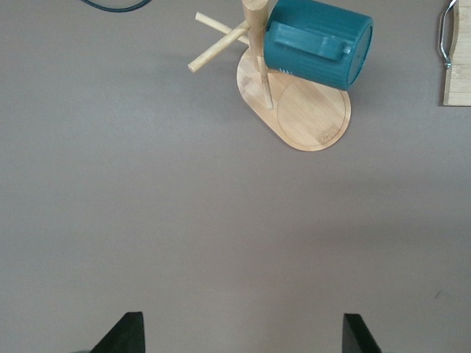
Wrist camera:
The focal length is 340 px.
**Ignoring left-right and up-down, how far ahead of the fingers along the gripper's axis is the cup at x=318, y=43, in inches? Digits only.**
7.4

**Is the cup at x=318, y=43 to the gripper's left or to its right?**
right

